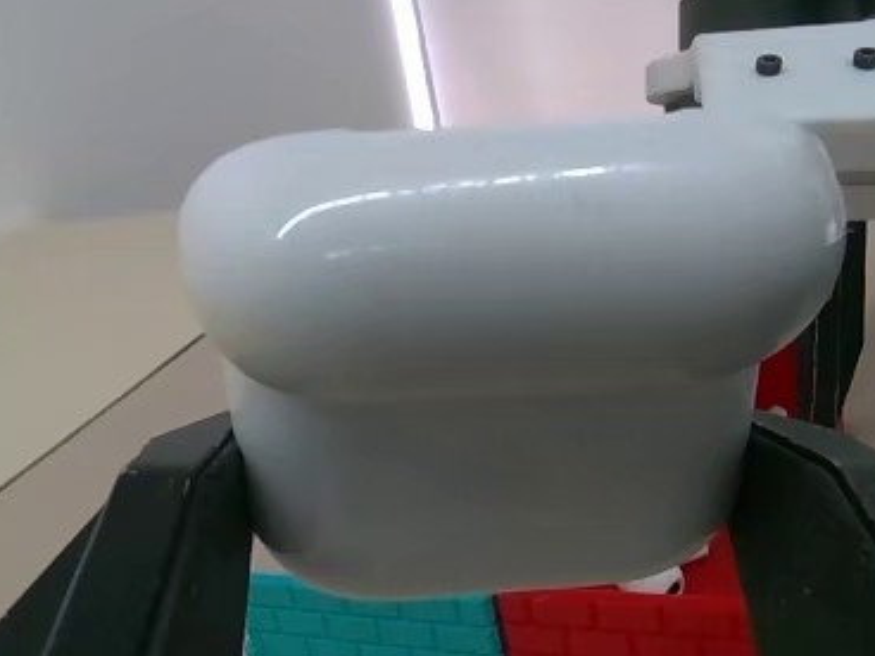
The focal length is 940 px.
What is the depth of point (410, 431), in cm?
8.4
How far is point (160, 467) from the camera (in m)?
0.082
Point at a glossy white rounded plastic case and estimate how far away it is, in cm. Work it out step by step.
Position in the image: (495, 336)
Edges: (228, 371), (788, 342)
Apparent span = sqrt((788 - 228)^2 + (371 - 342)^2) = 561 px
Real span ≈ 4.7 cm
Distance from the camera = focal length * real span / apparent span = 940 * 4.7 / 561 = 7.9 cm
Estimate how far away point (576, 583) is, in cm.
9.7
